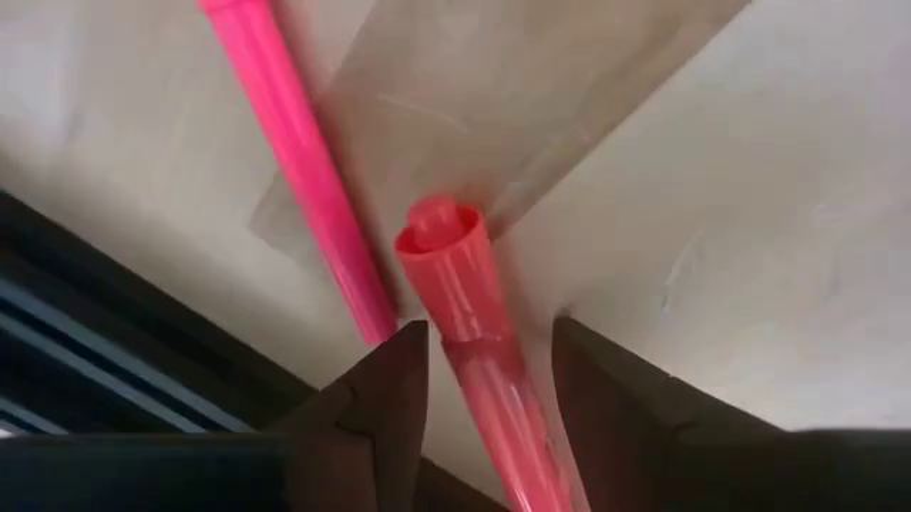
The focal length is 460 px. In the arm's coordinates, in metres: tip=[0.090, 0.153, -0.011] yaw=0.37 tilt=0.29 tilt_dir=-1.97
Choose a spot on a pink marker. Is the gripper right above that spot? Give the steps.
Pink marker: pixel (463, 285)
Going straight down, the gripper lands at: (495, 337)
Gap right in the picture ≈ -0.006 m
Gap up in the picture ≈ 0.021 m
Picture right, in the arm's axes = (cos(yaw), sin(yaw)) = (cos(0.37), sin(0.37)) = (0.932, 0.362)
Picture up, in the arm's axes = (-sin(yaw), cos(yaw)) = (-0.362, 0.932)
Move = gap right × picture right + gap up × picture up = -0.006 × (0.932, 0.362) + 0.021 × (-0.362, 0.932) = (-0.013, 0.017) m
Goal = tip + move = (0.090, 0.153) + (-0.013, 0.017) = (0.077, 0.170) m
Length of the move = √((-0.013)² + 0.017²) = 0.021 m
Lined up (within 0.02 m)? 0.021 ≥ 0.02, so no
